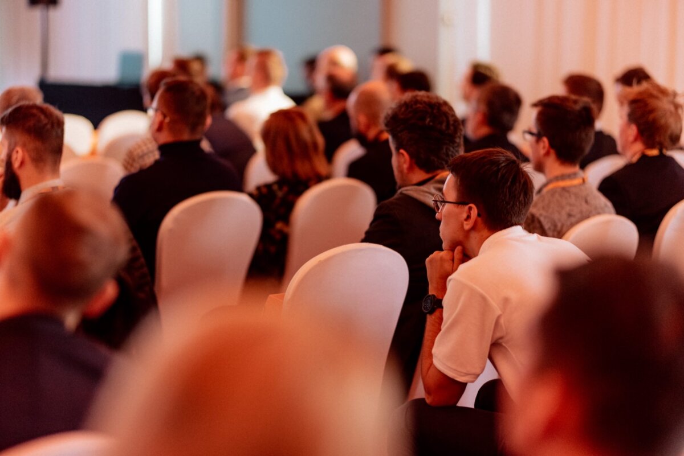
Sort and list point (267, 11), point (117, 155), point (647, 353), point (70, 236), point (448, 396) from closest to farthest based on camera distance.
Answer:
point (647, 353), point (70, 236), point (448, 396), point (117, 155), point (267, 11)

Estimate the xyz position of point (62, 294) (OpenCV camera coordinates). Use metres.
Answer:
(-0.48, 0.12, 3.00)

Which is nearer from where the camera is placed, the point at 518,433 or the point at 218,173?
the point at 518,433

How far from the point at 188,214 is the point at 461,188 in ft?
7.74

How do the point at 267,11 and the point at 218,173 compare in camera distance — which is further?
the point at 267,11

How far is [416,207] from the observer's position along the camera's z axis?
563 cm

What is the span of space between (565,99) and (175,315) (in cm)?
181

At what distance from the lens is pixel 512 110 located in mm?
9547

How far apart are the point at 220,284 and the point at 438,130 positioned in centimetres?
164

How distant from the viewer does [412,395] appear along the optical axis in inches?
219

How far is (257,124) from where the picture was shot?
1487cm

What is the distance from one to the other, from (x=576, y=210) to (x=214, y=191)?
196 centimetres

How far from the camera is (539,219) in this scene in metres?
6.46

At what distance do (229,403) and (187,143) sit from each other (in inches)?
248

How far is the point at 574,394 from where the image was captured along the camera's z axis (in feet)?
6.72

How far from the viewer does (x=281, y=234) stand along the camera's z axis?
8016mm

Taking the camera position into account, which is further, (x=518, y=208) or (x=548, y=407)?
(x=518, y=208)

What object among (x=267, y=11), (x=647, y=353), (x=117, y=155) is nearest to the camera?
(x=647, y=353)

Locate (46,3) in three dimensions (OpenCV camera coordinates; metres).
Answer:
(-3.31, -2.52, 19.41)

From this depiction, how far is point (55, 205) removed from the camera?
304cm

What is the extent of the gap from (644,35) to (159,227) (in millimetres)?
9229

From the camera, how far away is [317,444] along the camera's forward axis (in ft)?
5.29

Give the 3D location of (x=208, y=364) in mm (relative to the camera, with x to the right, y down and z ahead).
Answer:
(-124, 126, 1600)
